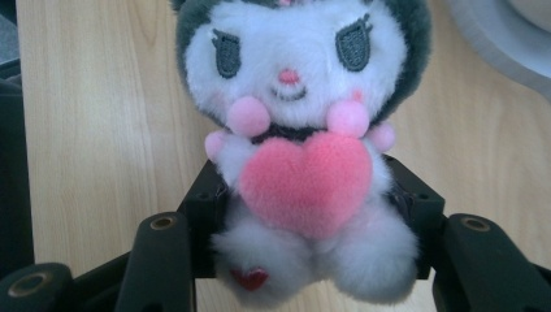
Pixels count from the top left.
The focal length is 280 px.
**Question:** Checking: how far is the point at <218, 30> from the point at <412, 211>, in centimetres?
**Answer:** I get 6.8 cm.

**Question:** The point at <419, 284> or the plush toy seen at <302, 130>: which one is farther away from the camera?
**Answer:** Looks like the point at <419, 284>.

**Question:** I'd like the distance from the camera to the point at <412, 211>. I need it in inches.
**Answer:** Close to 2.9 in.

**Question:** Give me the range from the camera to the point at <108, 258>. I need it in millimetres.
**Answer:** Approximately 190 mm.

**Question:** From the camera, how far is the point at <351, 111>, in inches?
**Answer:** Close to 2.7 in.

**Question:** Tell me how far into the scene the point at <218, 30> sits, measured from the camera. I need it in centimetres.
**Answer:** Approximately 7.1 cm.

